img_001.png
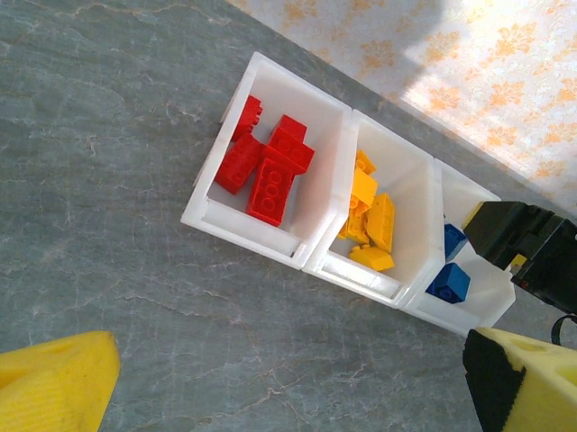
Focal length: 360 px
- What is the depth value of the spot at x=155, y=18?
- 41.4 centimetres
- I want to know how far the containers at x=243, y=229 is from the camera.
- 31.2 centimetres
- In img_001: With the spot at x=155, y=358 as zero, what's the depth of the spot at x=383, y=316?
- 12.0 centimetres
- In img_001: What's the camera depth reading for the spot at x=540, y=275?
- 29.6 centimetres
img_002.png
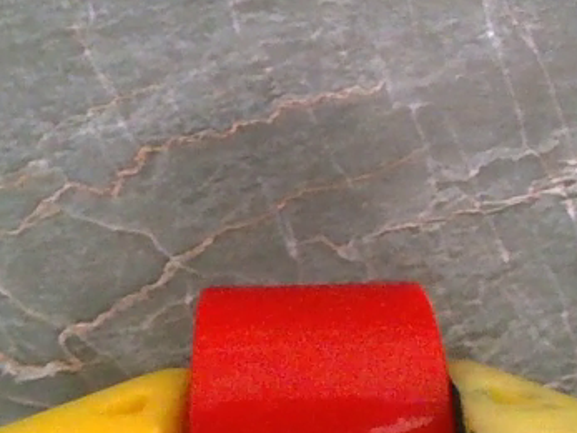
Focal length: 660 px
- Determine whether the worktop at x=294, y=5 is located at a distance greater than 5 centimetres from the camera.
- yes
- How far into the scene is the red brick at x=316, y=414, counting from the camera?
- 7.9 centimetres
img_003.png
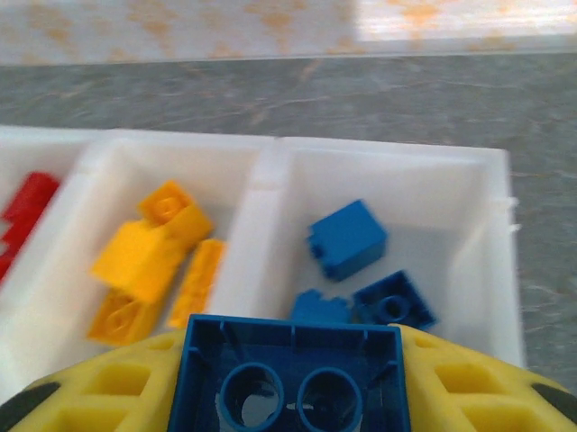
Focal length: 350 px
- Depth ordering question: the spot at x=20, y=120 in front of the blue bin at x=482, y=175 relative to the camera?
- no
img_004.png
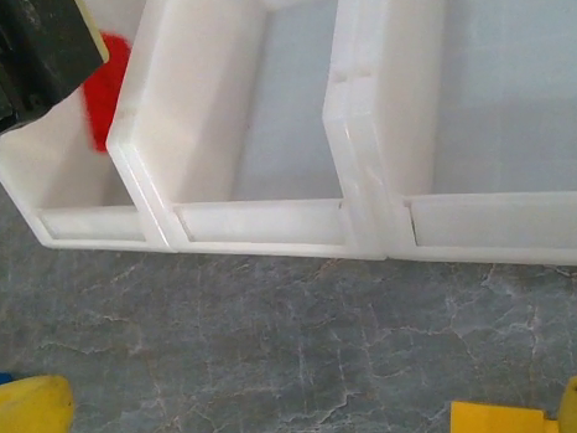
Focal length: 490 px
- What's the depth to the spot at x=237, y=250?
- 24.3 centimetres
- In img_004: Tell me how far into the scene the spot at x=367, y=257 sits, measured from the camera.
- 20.7 centimetres
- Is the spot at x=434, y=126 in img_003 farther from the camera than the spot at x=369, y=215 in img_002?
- yes
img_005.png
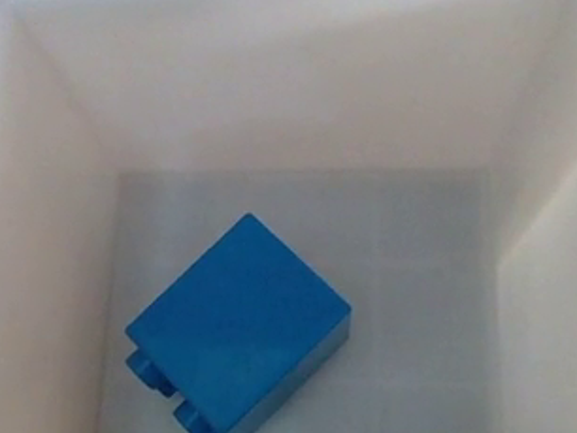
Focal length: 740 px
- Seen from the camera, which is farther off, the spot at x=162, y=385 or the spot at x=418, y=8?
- the spot at x=162, y=385
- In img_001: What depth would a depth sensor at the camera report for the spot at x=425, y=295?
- 37.2 centimetres
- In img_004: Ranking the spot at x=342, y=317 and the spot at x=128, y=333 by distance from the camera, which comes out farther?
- the spot at x=128, y=333
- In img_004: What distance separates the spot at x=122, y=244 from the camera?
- 28.6 centimetres
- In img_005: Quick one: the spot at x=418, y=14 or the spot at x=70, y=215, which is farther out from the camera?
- the spot at x=70, y=215
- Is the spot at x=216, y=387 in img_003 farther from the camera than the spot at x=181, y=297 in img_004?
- no
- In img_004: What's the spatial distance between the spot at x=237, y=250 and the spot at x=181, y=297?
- 7.1 centimetres
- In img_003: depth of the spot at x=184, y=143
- 21.8 centimetres
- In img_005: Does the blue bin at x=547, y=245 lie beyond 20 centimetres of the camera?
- no
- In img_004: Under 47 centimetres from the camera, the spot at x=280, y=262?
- yes
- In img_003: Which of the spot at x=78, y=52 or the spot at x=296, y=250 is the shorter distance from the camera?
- the spot at x=296, y=250
